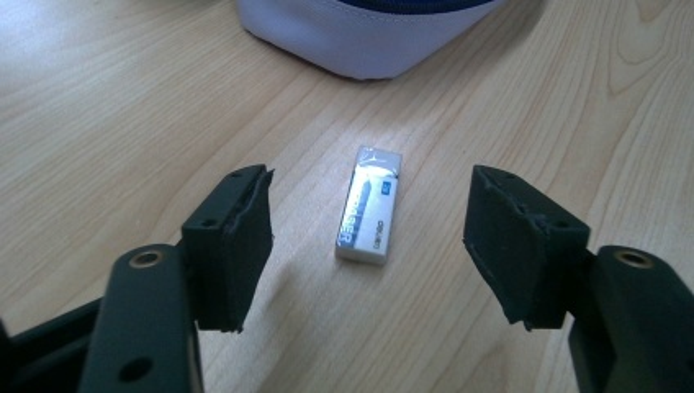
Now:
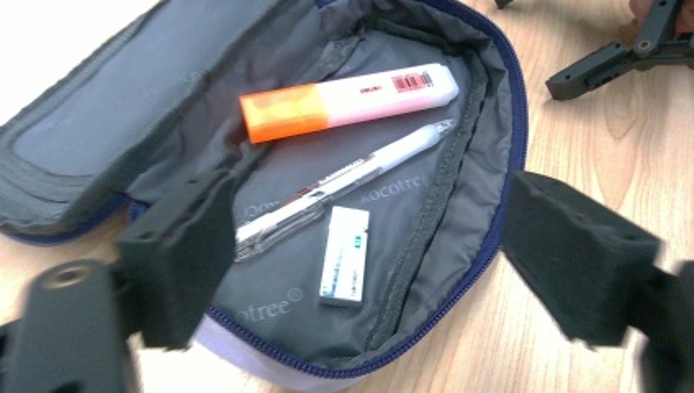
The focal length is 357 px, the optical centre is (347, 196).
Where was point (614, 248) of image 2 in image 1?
on the gripper
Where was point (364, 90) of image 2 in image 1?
out of view
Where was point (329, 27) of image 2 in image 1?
out of view
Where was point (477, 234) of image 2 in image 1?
out of view
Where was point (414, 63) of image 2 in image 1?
out of view
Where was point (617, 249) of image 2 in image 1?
on the gripper
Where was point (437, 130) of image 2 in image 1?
out of view
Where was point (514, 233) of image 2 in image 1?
on the gripper
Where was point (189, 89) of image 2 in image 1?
out of view
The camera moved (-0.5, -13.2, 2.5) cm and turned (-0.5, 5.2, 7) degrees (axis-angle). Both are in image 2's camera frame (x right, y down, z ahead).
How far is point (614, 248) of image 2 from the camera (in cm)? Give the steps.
Match in image 1: it moves with the camera, so can't triangulate
Depth ≈ 6.6 cm
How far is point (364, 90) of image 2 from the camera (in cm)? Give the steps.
Match in image 1: out of view, so can't triangulate
Depth ≈ 18.7 cm
